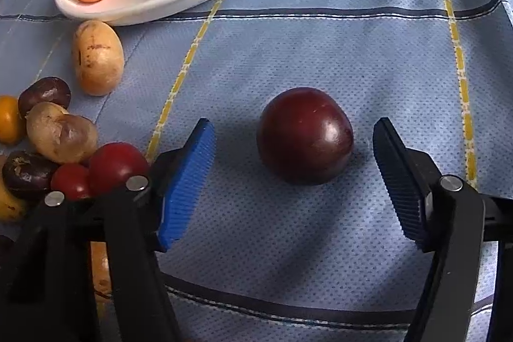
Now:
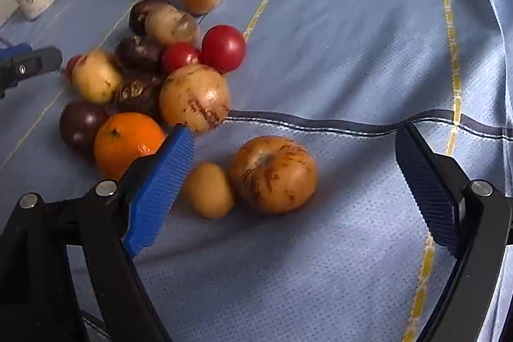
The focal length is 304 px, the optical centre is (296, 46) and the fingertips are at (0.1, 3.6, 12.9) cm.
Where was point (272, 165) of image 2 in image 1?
out of view
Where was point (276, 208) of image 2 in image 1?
out of view
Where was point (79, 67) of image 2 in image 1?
out of view
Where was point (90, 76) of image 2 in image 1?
out of view
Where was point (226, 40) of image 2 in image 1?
[118, 165]
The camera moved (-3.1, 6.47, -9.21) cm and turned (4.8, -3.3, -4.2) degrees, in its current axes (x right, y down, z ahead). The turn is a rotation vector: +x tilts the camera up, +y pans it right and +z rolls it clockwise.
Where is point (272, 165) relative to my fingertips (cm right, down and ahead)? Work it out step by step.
Same point in image 1: out of view, so can't triangulate
Depth by eye ≈ 13.0 cm
Right of the camera ≈ -1.1 cm
Down from the camera ≈ 5.4 cm
Offset = (right, down, depth) − fingertips = (-1.1, 5.4, 13.0) − (0.1, 3.6, 12.9) = (-1.2, 1.8, 0.1) cm
If I closed now, would that point be between the fingertips? maybe
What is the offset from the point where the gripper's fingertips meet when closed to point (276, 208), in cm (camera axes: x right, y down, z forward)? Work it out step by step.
Same point in image 1: out of view, so can't triangulate
Depth by eye ≈ 12.2 cm
Right of the camera ≈ -0.9 cm
Down from the camera ≈ 7.3 cm
Offset = (right, down, depth) − fingertips = (-0.9, 7.3, 12.2) − (0.1, 3.6, 12.9) = (-1.0, 3.7, -0.7) cm
If I closed now, would that point be between the fingertips? no
